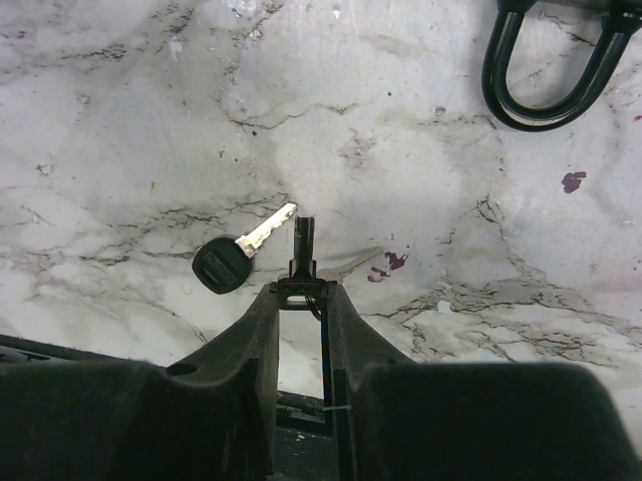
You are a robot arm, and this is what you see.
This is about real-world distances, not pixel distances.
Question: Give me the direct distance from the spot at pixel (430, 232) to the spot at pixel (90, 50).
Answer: about 169 mm

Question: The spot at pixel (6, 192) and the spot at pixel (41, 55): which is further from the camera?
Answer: the spot at pixel (6, 192)

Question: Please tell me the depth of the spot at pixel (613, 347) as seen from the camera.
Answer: about 182 mm

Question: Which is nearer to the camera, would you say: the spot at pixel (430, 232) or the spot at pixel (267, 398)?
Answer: the spot at pixel (267, 398)

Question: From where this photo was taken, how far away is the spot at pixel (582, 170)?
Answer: about 155 mm

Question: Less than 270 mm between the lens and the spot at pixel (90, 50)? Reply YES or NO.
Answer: YES

